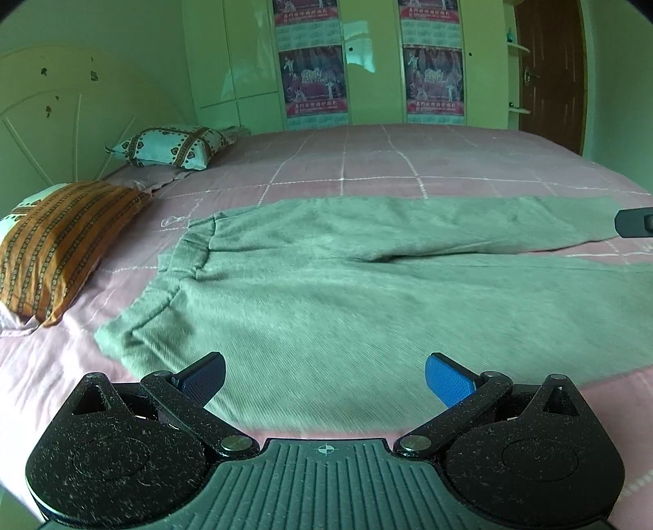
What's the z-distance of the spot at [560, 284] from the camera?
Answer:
About 235 millimeters.
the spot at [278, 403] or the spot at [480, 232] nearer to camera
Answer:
Pretty sure it's the spot at [278, 403].
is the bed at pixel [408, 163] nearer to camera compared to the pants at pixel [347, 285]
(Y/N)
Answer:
N
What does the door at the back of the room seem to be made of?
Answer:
Wood
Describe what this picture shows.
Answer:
A pair of light green pants is laid out on a bed with a pink checked cover, with pillows to the left, a pale green wardrobe behind, and a black gripper in the foreground.
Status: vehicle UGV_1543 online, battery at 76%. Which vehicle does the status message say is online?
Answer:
UGV_1543
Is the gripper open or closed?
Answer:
The gripper is open.
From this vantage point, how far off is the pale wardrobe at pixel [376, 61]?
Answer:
Approximately 1477 millimeters.
